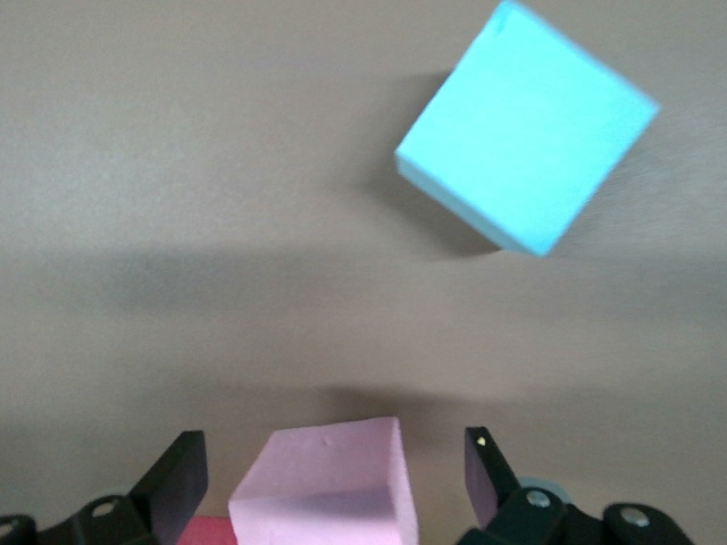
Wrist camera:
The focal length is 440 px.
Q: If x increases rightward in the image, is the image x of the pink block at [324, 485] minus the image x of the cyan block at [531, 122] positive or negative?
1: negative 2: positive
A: 1: negative
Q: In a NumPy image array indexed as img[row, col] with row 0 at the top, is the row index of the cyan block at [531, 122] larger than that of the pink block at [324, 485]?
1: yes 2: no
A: 2: no
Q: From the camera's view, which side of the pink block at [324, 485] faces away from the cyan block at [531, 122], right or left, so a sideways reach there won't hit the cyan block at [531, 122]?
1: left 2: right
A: 1: left
